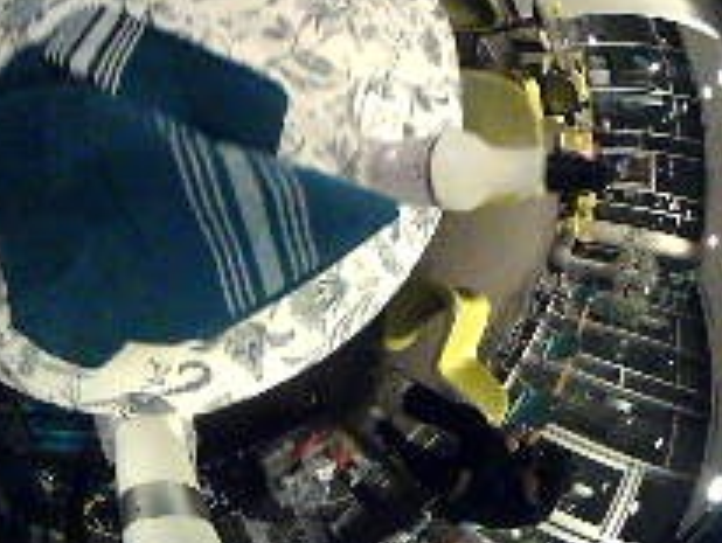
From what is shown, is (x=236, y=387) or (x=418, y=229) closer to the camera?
(x=236, y=387)

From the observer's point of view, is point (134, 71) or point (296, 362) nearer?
point (134, 71)

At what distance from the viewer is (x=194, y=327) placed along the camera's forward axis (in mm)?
162

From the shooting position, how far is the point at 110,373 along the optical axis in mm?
185

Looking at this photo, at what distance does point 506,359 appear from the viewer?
11.648ft

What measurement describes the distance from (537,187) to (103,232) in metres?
0.335

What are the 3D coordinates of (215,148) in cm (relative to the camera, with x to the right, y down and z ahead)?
(-8.3, -7.1, 12.8)

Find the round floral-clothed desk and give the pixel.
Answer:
[299, 5]

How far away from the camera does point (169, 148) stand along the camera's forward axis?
109 mm

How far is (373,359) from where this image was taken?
1.968 meters

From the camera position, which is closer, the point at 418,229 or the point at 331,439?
the point at 418,229

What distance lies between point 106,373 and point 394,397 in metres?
2.356

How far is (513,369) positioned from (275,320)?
4.084 metres

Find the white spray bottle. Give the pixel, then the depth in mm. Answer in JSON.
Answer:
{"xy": [481, 166], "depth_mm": 230}

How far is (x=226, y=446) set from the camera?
3.496 feet

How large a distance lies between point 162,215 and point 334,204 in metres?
0.115

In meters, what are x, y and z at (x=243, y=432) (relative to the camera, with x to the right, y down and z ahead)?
(-0.594, 0.884, 1.205)

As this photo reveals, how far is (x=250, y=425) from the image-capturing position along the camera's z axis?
1.280m

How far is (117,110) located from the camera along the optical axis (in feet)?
0.304
